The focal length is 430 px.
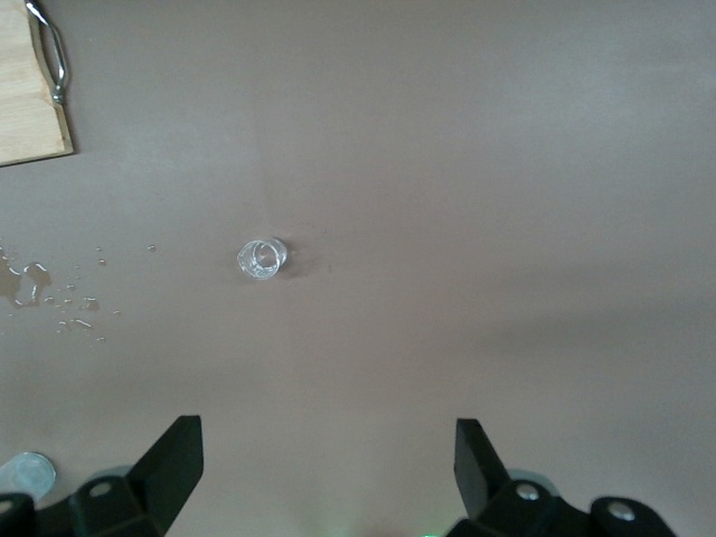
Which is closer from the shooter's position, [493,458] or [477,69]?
[493,458]

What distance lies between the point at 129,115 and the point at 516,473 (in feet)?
2.40

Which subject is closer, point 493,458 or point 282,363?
point 493,458

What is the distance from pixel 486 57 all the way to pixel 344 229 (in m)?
0.28

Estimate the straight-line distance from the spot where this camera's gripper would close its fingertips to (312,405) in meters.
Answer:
0.48

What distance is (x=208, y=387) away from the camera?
62.1 centimetres

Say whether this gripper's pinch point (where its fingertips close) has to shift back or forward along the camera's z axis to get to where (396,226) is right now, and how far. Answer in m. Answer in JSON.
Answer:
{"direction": "forward", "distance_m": 0.407}

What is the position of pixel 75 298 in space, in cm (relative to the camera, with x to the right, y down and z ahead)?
(-39.9, 3.9, 60.0)

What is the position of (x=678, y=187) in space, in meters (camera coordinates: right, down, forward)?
(0.409, -0.107, 0.552)

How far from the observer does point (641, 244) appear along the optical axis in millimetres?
567

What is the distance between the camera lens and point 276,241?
57.8cm

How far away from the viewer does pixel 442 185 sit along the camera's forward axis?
559 millimetres

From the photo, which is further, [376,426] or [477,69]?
[376,426]

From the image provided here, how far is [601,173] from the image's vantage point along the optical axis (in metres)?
0.55

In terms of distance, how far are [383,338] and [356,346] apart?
1.54 inches

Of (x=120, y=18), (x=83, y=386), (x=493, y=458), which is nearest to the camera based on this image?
(x=493, y=458)

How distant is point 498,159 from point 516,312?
20.6 cm

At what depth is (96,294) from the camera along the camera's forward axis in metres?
0.60

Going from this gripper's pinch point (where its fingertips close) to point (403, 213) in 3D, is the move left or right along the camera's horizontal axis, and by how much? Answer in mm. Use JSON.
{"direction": "right", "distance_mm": 66}

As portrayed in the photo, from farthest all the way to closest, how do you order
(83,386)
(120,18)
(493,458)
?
(83,386), (120,18), (493,458)

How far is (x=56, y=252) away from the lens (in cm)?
58.8

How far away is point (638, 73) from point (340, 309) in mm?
477

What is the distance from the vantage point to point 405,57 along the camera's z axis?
1.740ft

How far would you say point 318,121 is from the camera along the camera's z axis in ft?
1.80

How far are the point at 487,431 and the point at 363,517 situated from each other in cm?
23.2

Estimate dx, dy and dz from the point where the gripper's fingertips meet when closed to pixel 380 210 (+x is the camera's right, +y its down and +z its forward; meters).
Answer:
(0.037, -0.138, 0.404)

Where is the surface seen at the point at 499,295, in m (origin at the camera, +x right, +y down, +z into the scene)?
(0.188, 0.034, 0.586)
